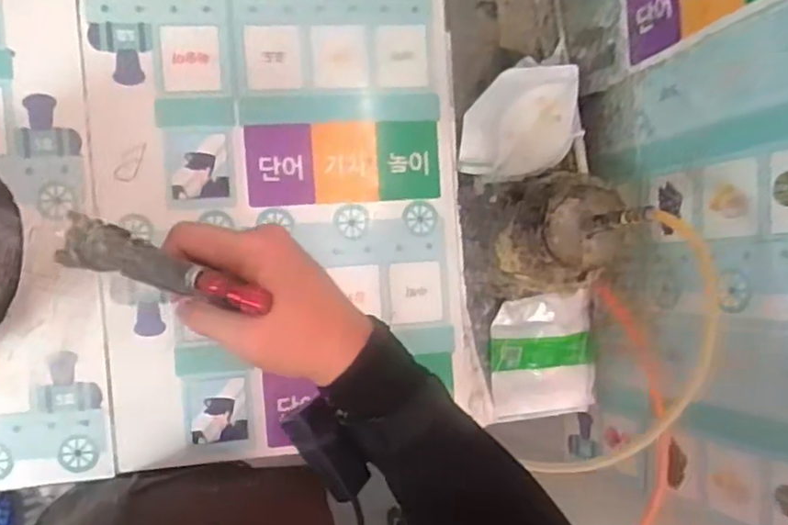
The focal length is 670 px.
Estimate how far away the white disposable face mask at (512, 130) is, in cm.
73.8
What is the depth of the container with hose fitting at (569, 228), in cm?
68.7
